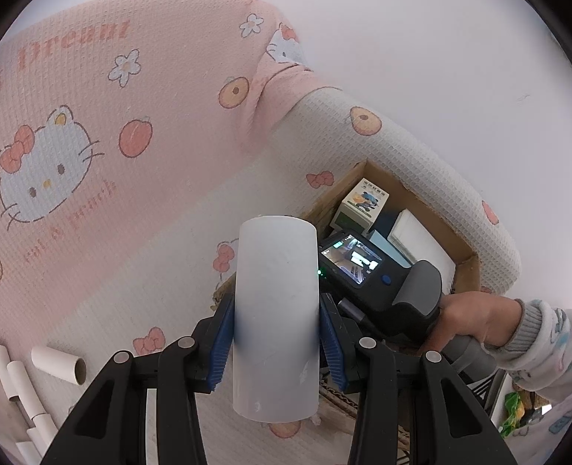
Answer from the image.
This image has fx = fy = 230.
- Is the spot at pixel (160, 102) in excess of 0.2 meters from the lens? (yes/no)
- yes
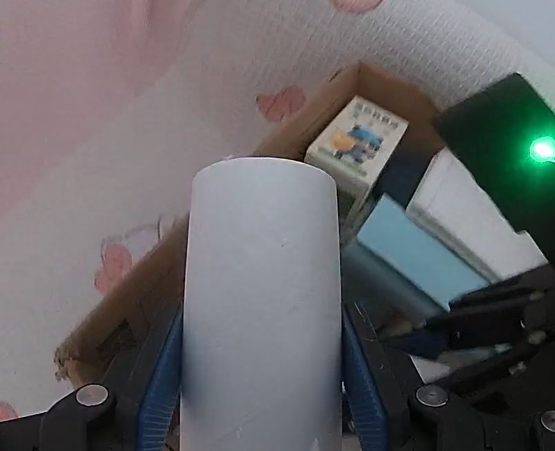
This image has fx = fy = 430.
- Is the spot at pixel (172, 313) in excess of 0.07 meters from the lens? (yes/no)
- yes
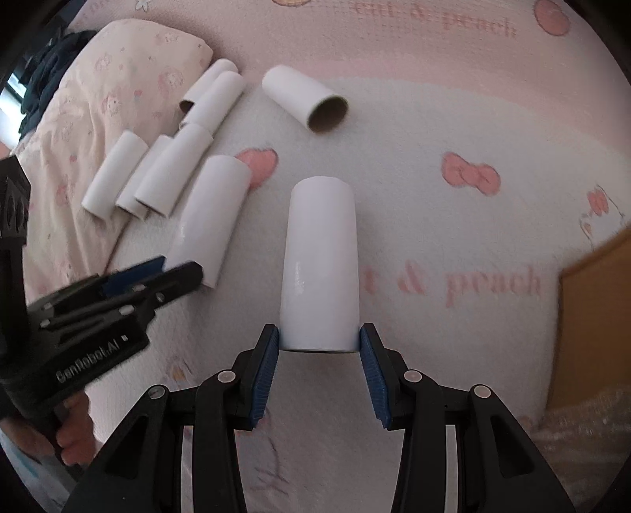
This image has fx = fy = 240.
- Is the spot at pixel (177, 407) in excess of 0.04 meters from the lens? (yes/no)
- yes
